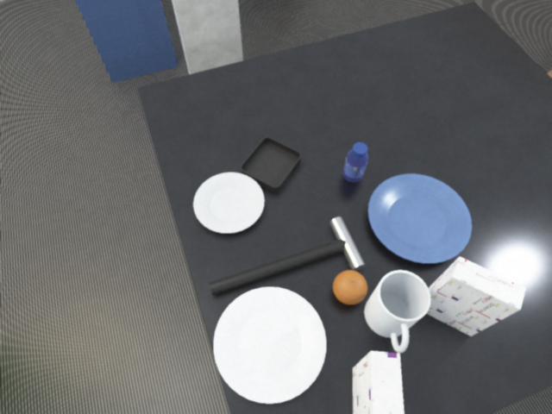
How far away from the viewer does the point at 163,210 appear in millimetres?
1887

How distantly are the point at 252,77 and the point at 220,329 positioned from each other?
65.3cm

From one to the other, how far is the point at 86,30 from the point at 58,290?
1689mm

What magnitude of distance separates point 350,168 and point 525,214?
0.382m

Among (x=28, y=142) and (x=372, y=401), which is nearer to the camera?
(x=372, y=401)

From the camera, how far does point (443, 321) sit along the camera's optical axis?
74.2cm

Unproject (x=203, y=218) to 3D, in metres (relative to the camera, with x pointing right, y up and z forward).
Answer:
(-0.149, -0.024, 0.839)

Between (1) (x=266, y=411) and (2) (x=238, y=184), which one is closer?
(1) (x=266, y=411)

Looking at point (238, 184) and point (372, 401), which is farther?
point (238, 184)

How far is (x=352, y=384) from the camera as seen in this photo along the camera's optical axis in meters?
0.693

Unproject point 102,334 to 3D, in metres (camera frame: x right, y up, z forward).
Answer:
(-0.685, -0.502, 1.604)

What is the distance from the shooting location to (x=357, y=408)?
637mm

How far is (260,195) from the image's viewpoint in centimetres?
86.6

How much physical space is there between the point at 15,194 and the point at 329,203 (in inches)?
67.52

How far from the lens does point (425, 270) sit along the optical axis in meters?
0.796

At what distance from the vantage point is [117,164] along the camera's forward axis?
201.7 centimetres

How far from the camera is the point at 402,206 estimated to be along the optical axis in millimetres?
864
